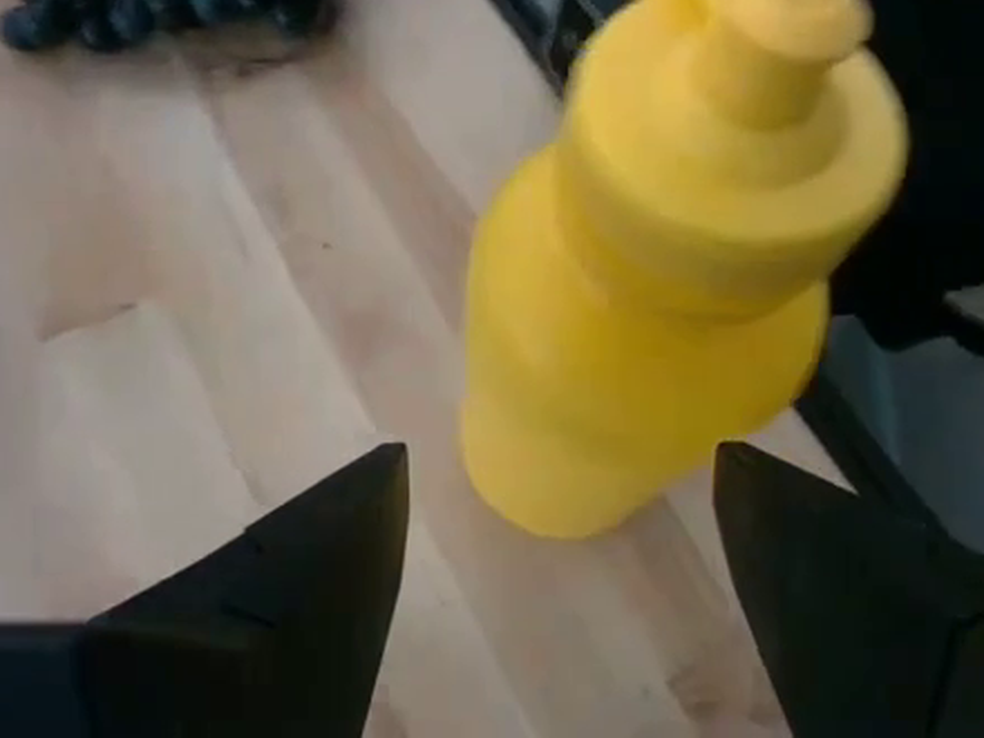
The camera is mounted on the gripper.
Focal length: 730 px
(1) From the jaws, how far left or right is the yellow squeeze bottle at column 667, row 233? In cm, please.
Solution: right by 1.1 cm
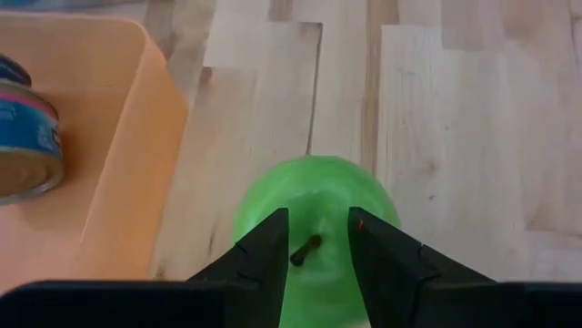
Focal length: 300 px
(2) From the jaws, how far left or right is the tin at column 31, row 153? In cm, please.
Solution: left by 15.4 cm
